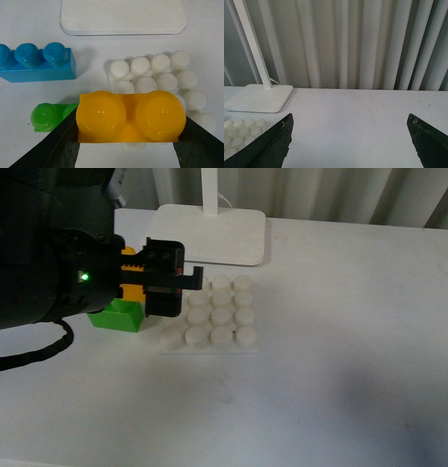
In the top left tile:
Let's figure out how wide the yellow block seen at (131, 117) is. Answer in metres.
0.029 m
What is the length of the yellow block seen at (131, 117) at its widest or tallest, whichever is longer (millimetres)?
58 mm
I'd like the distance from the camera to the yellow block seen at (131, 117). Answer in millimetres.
84 mm
